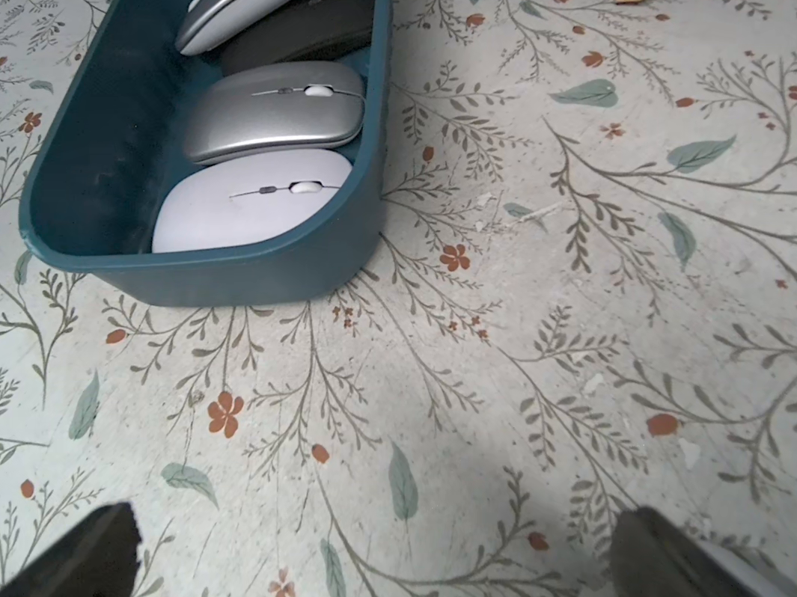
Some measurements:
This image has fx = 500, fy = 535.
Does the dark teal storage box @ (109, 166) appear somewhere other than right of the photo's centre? Yes
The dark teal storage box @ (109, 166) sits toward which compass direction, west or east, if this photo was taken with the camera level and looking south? East
